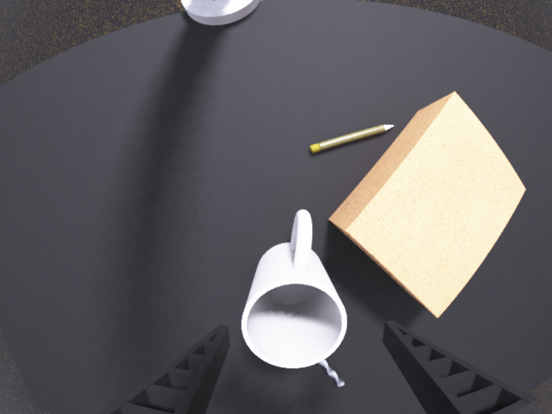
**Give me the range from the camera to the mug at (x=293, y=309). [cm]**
24.7 centimeters

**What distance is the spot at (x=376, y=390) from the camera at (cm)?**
27.0 centimeters

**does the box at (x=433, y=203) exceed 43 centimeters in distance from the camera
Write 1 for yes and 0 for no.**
0

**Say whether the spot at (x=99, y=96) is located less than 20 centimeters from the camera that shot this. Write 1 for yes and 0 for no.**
0

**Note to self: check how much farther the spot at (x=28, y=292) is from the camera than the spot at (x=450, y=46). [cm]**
3.6 centimeters

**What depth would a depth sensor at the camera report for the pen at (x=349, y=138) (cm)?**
24.2 centimeters

